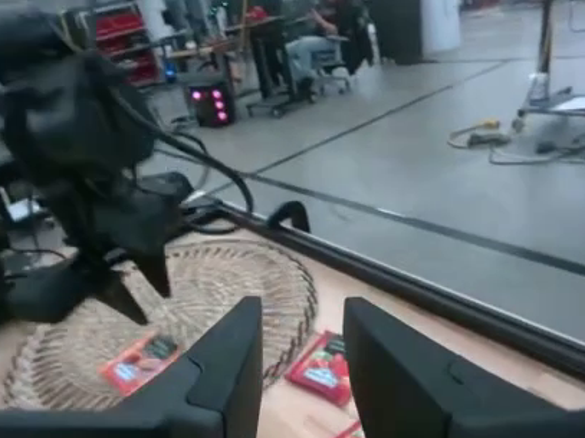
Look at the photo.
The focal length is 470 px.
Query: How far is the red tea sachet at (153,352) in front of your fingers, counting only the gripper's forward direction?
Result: 328 millimeters
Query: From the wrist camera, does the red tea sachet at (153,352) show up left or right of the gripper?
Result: left
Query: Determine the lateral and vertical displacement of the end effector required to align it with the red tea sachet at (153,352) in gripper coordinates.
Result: left: 125 millimeters; down: 239 millimeters
